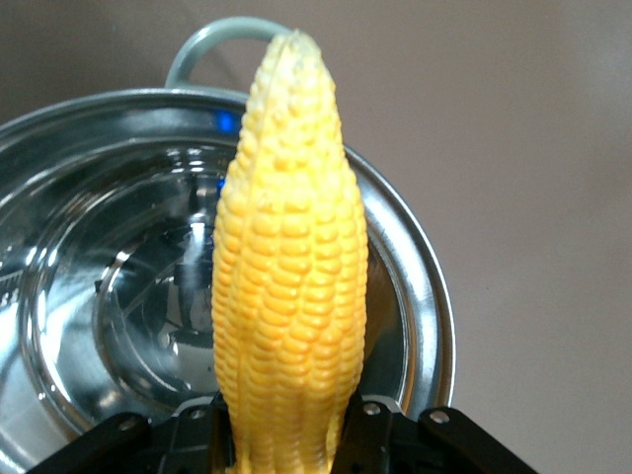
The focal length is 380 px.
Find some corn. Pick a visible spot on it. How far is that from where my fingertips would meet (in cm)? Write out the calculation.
Where the fingertips would meet: at (293, 377), depth ≈ 16.4 cm
Corn: at (290, 254), depth ≈ 9.8 cm
Ahead = object depth - fingertip depth = 9.8 - 16.4 = -6.6 cm
Right of the fingertips ≈ 0.4 cm
Down from the fingertips ≈ -5.6 cm
Distance = √(ahead² + right² + down²) = √((-6.6)² + 0.4² + (-5.6)²) = 8.7 cm
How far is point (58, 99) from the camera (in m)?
0.244
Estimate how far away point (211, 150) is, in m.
0.158
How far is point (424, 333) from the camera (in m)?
0.173
